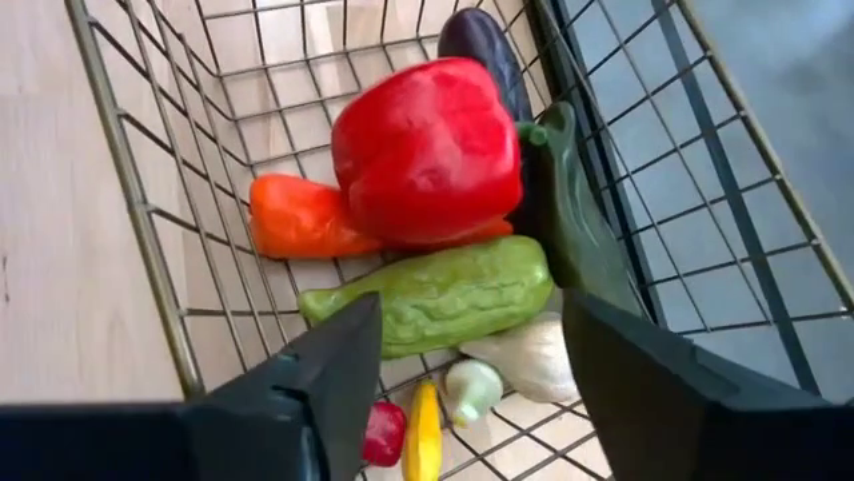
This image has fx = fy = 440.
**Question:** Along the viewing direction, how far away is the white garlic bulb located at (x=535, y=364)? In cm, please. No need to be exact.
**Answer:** It's roughly 22 cm from the lens.

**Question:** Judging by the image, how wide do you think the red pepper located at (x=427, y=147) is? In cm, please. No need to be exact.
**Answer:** Best guess: 8 cm.

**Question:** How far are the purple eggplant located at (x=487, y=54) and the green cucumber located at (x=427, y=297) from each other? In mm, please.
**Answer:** About 132 mm.

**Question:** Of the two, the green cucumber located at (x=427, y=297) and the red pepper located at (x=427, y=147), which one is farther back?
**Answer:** That's the green cucumber.

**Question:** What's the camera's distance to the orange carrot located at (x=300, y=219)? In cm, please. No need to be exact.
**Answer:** The depth is 21 cm.

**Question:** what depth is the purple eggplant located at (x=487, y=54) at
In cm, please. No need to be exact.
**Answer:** Roughly 23 cm from the viewpoint.

